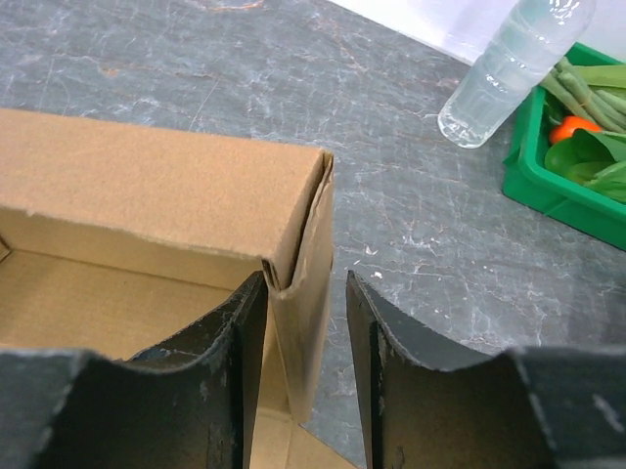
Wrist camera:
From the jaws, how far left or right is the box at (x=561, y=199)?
0.267 meters right
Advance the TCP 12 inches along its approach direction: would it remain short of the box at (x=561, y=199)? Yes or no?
no
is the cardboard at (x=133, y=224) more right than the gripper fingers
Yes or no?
no
